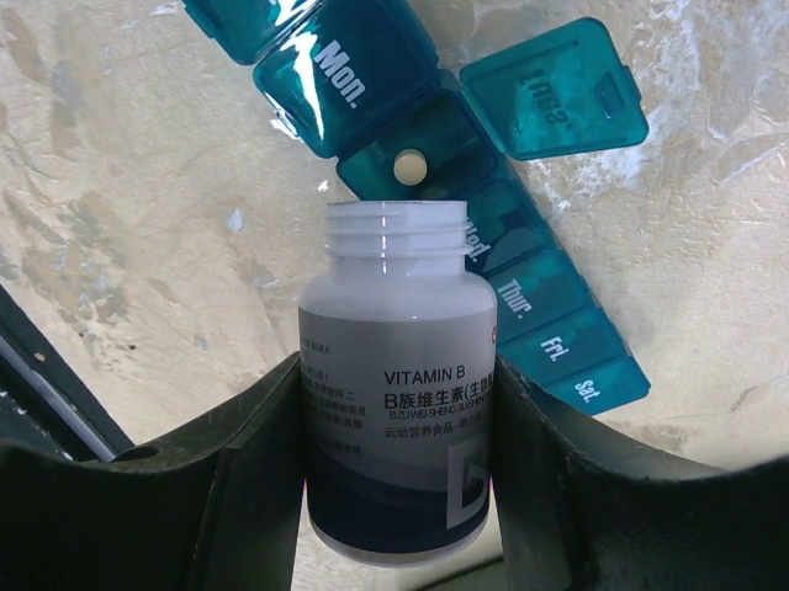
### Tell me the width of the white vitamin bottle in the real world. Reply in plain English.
The white vitamin bottle: about 4.4cm.

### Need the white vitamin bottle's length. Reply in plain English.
8.4cm end to end.

